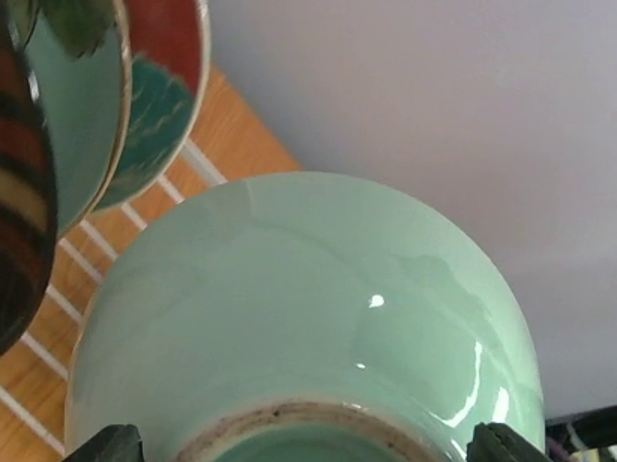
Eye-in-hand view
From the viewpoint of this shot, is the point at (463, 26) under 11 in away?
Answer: No.
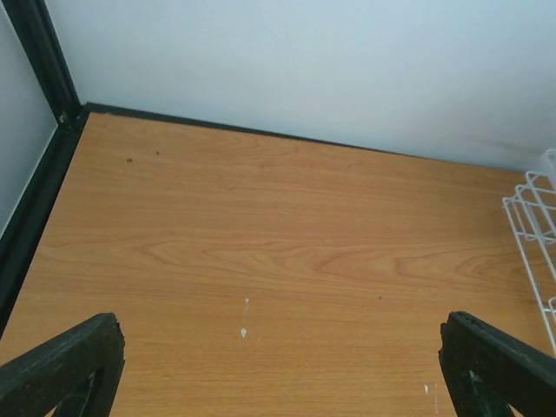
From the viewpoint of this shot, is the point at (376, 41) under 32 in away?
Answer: Yes.
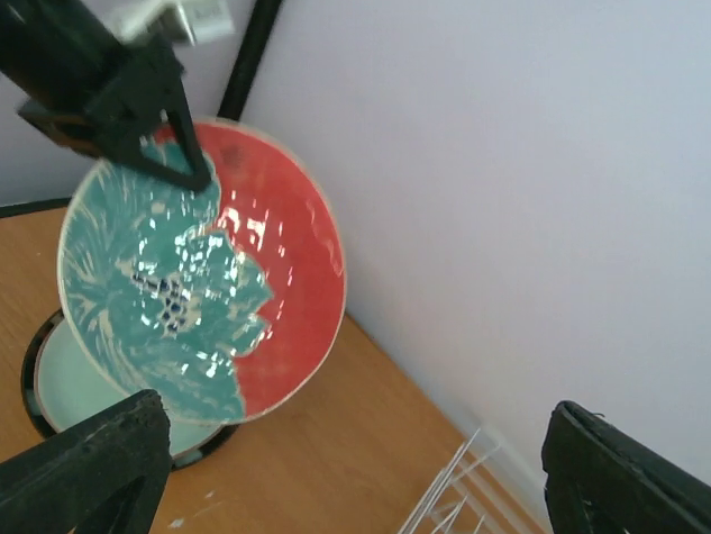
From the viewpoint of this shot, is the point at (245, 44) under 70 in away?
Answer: Yes.
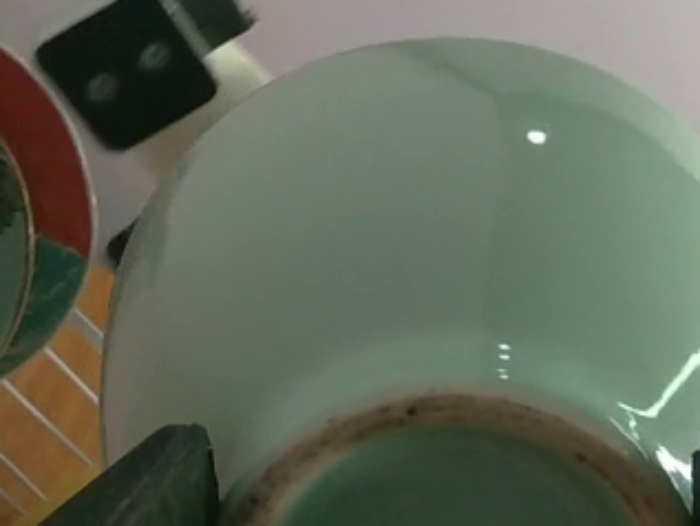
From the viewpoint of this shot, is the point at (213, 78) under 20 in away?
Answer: Yes.
